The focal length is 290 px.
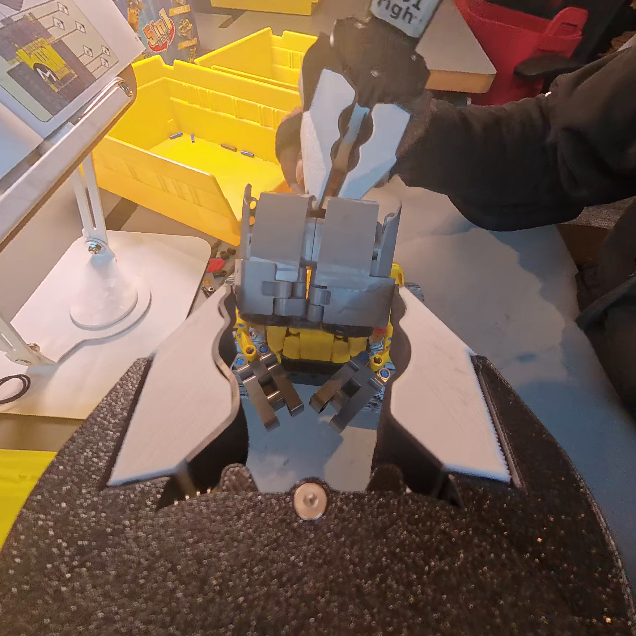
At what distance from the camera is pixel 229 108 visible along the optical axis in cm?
44.3

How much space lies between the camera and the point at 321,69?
0.604 feet

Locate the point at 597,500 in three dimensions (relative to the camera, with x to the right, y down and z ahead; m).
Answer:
(0.216, 0.141, 0.225)

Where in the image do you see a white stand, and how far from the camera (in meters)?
(96, 307), 0.297 meters

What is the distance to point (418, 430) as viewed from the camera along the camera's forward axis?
69 millimetres

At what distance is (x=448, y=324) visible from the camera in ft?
1.024

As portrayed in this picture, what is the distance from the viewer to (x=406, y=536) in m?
0.048

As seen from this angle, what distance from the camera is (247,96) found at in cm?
41.8

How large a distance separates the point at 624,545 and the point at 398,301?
0.268 metres

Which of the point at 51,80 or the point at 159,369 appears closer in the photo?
the point at 159,369

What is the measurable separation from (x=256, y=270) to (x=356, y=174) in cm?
8.8

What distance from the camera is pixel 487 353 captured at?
0.965ft

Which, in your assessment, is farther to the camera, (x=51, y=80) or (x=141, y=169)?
(x=141, y=169)

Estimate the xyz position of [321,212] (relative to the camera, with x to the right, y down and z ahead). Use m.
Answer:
(0.002, -0.054, 0.149)

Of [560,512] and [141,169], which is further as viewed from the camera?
[141,169]

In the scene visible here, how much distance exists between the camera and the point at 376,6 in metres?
0.196

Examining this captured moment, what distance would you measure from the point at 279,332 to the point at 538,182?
0.350 metres

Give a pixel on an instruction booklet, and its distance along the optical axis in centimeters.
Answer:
(47,63), 18.0 centimeters

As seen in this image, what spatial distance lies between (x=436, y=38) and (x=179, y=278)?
81.5 centimetres

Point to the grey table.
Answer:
(479, 307)
